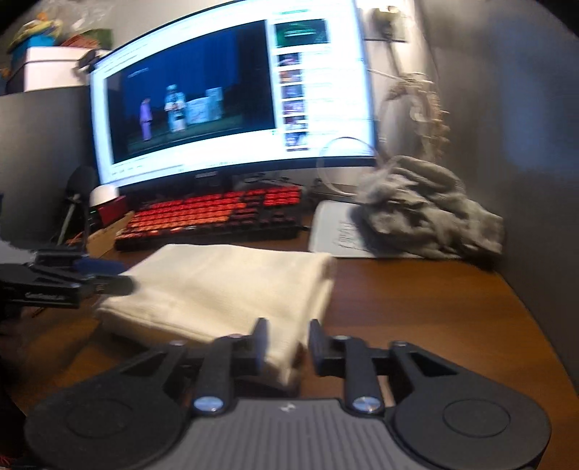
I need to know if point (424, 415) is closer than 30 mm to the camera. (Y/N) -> N
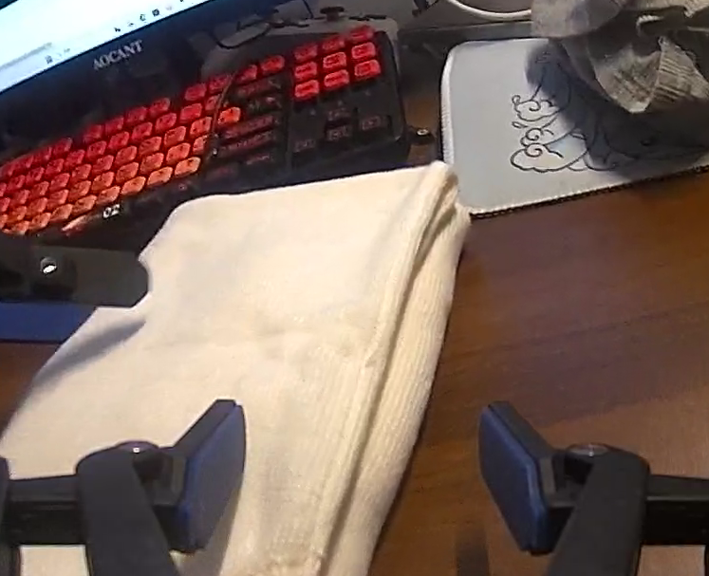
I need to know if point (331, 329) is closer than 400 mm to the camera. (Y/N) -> Y
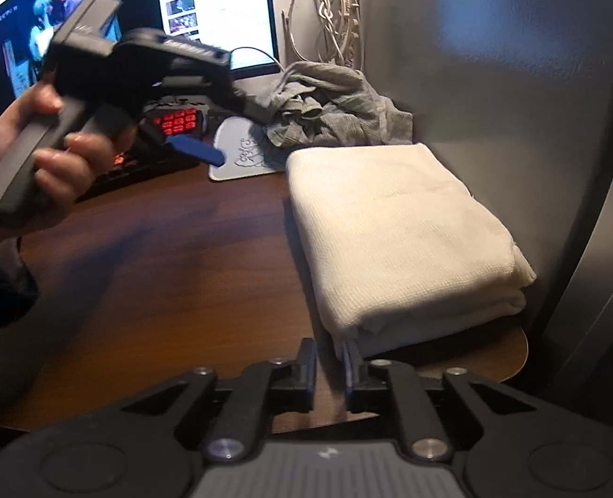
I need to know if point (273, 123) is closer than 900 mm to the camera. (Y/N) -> Y
